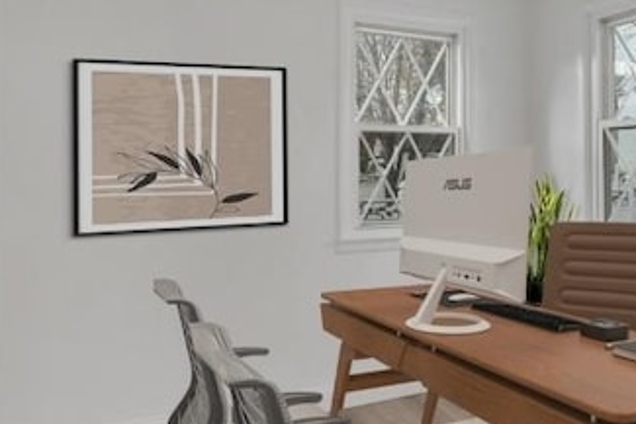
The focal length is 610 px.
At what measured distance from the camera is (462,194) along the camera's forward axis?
193 cm

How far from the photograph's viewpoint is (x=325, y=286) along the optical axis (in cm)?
351

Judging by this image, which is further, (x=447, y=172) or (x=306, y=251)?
(x=306, y=251)

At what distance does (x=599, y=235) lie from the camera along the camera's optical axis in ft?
8.25

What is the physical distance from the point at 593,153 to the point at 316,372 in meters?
2.10

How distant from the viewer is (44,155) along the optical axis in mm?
2910

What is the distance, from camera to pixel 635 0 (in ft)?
10.4

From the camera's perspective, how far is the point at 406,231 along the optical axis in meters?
2.26

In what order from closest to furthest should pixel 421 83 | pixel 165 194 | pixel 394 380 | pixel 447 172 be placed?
pixel 447 172 < pixel 394 380 < pixel 165 194 < pixel 421 83

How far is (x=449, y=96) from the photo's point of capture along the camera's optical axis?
3.92 m

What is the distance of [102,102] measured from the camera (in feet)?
9.74

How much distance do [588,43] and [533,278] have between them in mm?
1474

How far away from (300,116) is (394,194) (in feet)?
2.70

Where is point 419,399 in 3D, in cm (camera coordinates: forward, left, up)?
(376, -62, -112)

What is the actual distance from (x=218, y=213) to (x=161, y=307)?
54 cm

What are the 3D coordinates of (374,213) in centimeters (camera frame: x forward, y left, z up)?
(375, -36, 0)

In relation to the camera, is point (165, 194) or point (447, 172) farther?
point (165, 194)

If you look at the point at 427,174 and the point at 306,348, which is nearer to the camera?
the point at 427,174

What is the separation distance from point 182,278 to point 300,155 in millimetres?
905

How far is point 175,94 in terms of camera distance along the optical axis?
3090 millimetres

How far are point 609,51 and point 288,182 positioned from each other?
2.09m

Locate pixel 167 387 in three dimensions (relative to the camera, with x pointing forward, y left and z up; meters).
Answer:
(3.21, 0.75, -0.87)

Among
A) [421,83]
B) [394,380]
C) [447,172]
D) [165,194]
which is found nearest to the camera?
[447,172]
